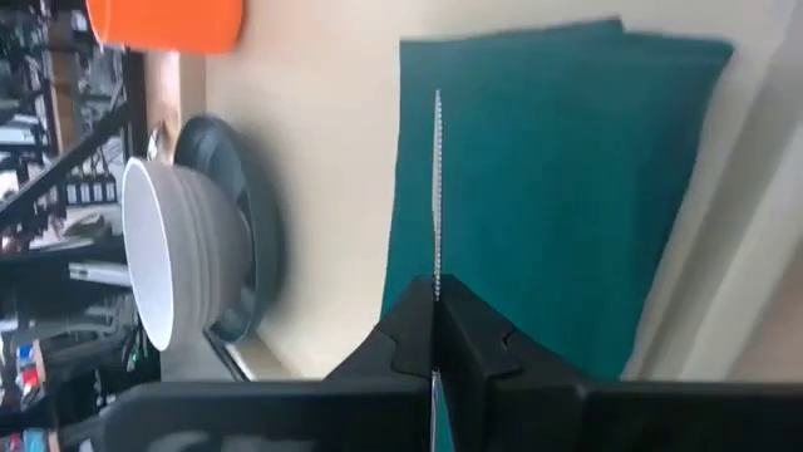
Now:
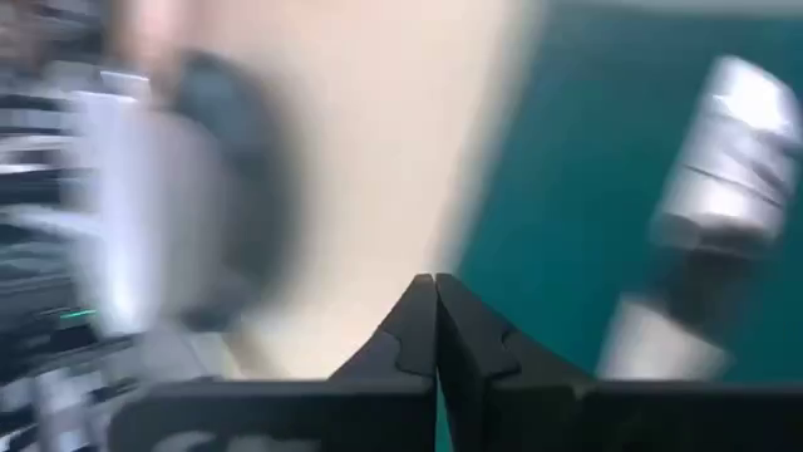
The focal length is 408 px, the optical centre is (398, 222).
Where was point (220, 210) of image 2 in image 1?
[230, 242]
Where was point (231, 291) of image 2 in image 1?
[247, 309]
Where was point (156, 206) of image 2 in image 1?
[178, 244]
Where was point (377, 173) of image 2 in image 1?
[341, 196]
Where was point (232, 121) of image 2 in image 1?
[234, 170]
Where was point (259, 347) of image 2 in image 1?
[278, 356]
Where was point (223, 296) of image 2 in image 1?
[242, 314]
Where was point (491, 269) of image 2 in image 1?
[423, 256]
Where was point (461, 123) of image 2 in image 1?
[390, 148]
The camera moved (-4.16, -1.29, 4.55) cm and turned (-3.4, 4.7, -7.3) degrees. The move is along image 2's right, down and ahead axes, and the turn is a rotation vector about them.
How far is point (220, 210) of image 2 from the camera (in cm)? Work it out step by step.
In image 1: (230, 242)
Lens distortion: small
Without the rotation = (230, 242) rotated by (3.4, -4.7, 7.3) degrees = (190, 194)
Parallax in x = 190 − 220 = -30 px
Pixels from centre = 190 − 398 = -208 px
Depth = (focal length × move right − pixels from centre × move ahead) ÷ parallax = (408 × (-4.16) − (-208) × 4.55) ÷ (-30) = (-1697.28 − (-946.4)) ÷ (-30) = -750.88 ÷ (-30) = 25.0 cm
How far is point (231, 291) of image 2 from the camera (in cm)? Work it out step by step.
In image 1: (247, 309)
Lens distortion: small
Without the rotation = (247, 309) rotated by (3.4, -4.7, 7.3) degrees = (201, 264)
Parallax in x = 201 − 231 = -30 px
Pixels from centre = 201 − 398 = -197 px
Depth = (focal length × move right − pixels from centre × move ahead) ÷ parallax = (408 × (-4.16) − (-197) × 4.55) ÷ (-30) = (-1697.28 − (-896.35)) ÷ (-30) = -800.93 ÷ (-30) = 26.7 cm
